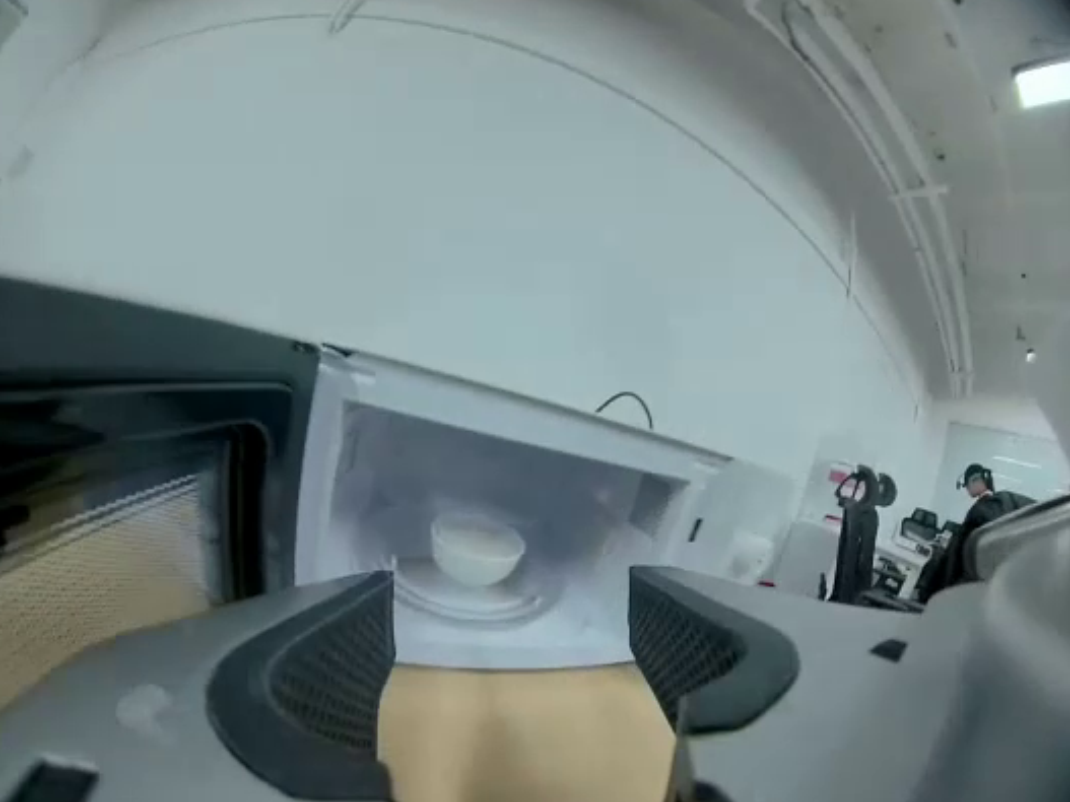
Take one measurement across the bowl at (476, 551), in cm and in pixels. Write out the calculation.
Actual size ≈ 8.4 cm
Edge pixels: (433, 550), (524, 550)
Size in pixels = 524 - 433 = 91 px
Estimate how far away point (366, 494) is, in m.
0.370
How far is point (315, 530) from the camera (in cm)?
17.1
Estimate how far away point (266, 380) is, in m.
0.105
